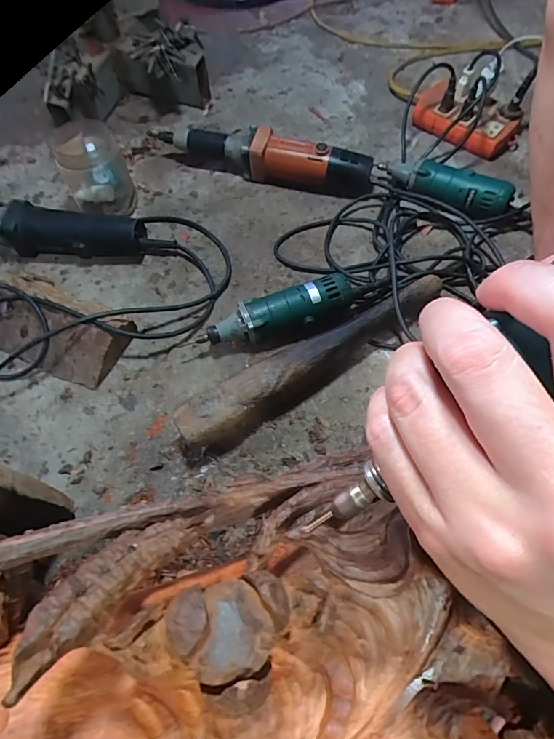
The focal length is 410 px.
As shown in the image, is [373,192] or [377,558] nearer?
[377,558]

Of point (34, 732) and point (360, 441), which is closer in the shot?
point (34, 732)

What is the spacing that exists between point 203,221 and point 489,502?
65.4cm

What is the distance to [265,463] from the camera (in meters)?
0.481

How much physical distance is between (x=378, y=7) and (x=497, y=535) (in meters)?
1.242

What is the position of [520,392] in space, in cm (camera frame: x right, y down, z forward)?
(6.1, 0.6, 10.3)

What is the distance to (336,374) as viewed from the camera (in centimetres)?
53.3

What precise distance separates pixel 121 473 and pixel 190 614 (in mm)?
376

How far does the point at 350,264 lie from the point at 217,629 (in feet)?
1.808

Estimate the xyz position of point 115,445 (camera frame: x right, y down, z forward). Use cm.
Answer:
(-19.6, 9.2, 50.1)

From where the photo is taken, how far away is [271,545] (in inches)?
7.57

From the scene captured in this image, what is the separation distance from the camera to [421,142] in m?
0.756

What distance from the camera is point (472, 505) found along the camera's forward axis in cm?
11.2

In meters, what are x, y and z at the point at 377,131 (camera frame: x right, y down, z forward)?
(0.189, -0.447, 0.775)

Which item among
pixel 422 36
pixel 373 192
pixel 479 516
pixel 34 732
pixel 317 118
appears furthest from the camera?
pixel 422 36

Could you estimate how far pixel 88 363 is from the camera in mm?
533

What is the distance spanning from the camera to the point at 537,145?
0.317m

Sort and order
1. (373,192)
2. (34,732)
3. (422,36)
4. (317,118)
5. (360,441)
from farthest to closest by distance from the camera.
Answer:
(422,36) → (317,118) → (373,192) → (360,441) → (34,732)

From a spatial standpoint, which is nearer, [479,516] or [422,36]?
[479,516]

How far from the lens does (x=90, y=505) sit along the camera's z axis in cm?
46.8

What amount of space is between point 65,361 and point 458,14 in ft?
3.583

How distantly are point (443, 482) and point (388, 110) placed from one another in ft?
2.860

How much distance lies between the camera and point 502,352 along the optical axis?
105 millimetres
